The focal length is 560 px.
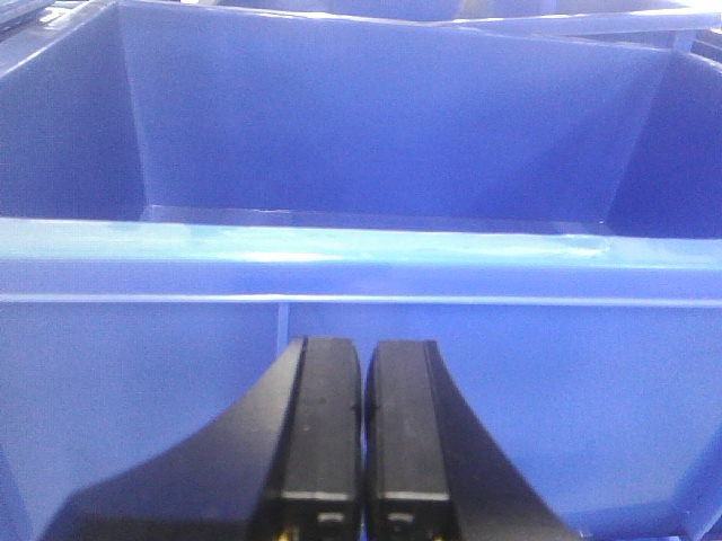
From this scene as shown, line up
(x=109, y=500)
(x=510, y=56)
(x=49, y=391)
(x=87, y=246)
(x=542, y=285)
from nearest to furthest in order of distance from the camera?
1. (x=109, y=500)
2. (x=87, y=246)
3. (x=542, y=285)
4. (x=49, y=391)
5. (x=510, y=56)

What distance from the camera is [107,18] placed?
376 millimetres

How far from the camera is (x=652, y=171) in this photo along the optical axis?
0.50 metres

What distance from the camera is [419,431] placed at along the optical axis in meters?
0.09

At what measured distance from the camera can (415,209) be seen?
50.3cm

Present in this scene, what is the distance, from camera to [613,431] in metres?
0.22

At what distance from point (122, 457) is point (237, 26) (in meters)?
0.32

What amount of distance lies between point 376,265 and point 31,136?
214mm

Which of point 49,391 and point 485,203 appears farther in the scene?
point 485,203

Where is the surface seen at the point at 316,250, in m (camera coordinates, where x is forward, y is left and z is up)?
(0.141, 0.008, -0.001)

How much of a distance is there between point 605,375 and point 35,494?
22.0 cm

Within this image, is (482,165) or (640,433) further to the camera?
(482,165)

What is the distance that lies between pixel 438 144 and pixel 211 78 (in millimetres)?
195

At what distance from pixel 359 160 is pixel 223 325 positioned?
13.44 inches

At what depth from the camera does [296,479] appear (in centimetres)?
7.9

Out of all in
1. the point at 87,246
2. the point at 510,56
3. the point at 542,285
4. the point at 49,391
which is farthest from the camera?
the point at 510,56

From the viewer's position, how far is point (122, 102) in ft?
1.33

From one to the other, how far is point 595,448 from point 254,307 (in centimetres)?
16.1

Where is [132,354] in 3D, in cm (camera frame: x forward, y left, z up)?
(17.1, 6.6, -3.3)

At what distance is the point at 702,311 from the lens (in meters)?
0.18

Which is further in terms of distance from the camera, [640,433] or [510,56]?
[510,56]

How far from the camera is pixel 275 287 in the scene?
0.14 metres

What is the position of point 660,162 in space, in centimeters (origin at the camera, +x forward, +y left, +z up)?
(49.6, -27.6, 7.3)
